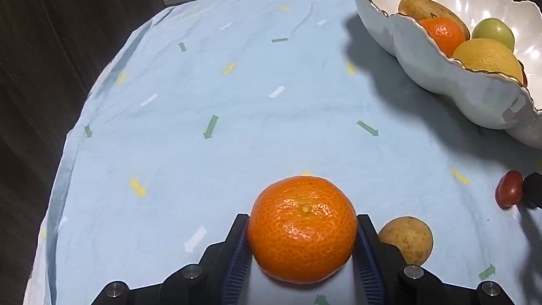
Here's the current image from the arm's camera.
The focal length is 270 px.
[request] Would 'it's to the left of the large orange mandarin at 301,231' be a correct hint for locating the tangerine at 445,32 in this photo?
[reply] no
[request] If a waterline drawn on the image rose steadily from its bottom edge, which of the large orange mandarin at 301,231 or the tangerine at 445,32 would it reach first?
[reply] the large orange mandarin
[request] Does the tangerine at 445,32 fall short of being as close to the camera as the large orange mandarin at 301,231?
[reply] yes
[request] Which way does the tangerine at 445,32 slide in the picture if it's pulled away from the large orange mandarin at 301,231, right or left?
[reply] right
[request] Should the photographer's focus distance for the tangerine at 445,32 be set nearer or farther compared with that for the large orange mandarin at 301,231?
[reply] farther
